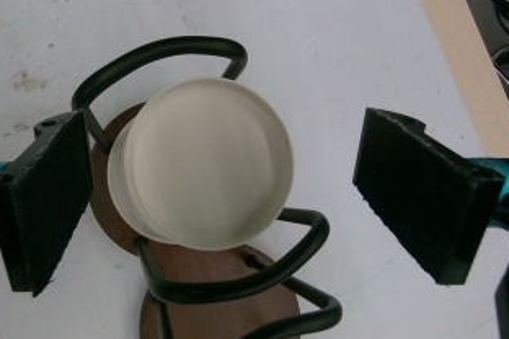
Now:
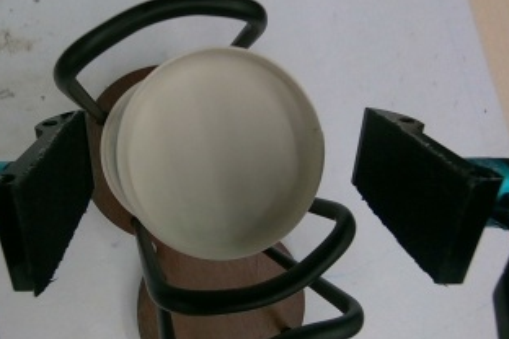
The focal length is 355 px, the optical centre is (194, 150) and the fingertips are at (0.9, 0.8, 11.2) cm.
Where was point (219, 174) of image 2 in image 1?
[209, 180]
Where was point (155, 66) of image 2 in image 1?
[155, 93]
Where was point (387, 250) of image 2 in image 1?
[379, 270]
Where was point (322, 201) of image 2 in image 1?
[300, 210]
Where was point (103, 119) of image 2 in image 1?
[109, 148]
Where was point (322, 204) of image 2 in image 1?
[300, 213]
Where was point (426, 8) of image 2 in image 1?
[400, 46]
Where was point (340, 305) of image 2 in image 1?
[320, 303]
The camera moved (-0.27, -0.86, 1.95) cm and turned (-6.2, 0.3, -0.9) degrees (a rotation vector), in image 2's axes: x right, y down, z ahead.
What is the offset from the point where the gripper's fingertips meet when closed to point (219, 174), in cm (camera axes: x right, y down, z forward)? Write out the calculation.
Match in image 1: (209, 180)
Lens distortion: small
Corrected for the turn = (209, 180) rotated by (6.2, -0.3, 0.9) degrees = (207, 142)
Parallax in y = 142 − 174 = -32 px
Pixels from centre = 142 − 150 = -8 px
Depth = (focal length × move down − pixels from centre × move ahead) ÷ parallax = (355 × (-0.86) − (-8) × 1.95) ÷ (-32) = (-305.3 − (-15.6)) ÷ (-32) = -289.7 ÷ (-32) = 9.1 cm
Right of the camera = (x − centre x) × depth ÷ focal length = (219 − 194) × 9.1 ÷ 355 = 0.6 cm
Down from the camera = (y − centre y) × depth ÷ focal length = (174 − 150) × 9.1 ÷ 355 = 0.6 cm
From the fingertips = (right, down, depth) − fingertips = (0.6, 0.6, 9.1) − (0.9, 0.8, 11.2) = (-0.3, -0.2, -2.1) cm
Is that point where the fingertips would close? yes
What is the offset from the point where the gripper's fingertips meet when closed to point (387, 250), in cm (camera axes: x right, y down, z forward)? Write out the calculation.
Match in image 1: (379, 270)
Lens distortion: small
Corrected for the turn = (379, 270) rotated by (6.2, -0.3, 0.9) degrees = (370, 231)
Parallax in y = 231 − 250 = -19 px
Pixels from centre = 231 − 150 = 81 px
Depth = (focal length × move down − pixels from centre × move ahead) ÷ parallax = (355 × (-0.86) − 81 × 1.95) ÷ (-19) = (-305.3 − 157.95) ÷ (-19) = -463.25 ÷ (-19) = 24.4 cm
Right of the camera = (x − centre x) × depth ÷ focal length = (387 − 194) × 24.4 ÷ 355 = 13.3 cm
Down from the camera = (y − centre y) × depth ÷ focal length = (250 − 150) × 24.4 ÷ 355 = 6.9 cm
From the fingertips = (right, down, depth) − fingertips = (13.3, 6.9, 24.4) − (0.9, 0.8, 11.2) = (12.4, 6.1, 13.2) cm
Is that point where the fingertips would close? no
